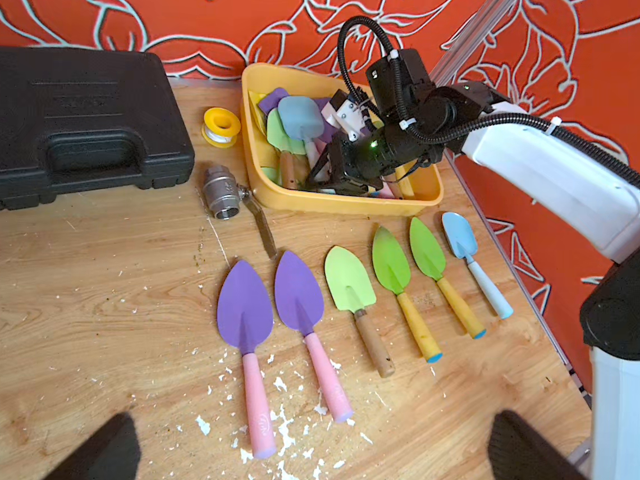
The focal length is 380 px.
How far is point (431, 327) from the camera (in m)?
0.600
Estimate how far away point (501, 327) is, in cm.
66.2
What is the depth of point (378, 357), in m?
0.503
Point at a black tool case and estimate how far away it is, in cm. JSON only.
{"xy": [71, 117], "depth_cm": 44.8}
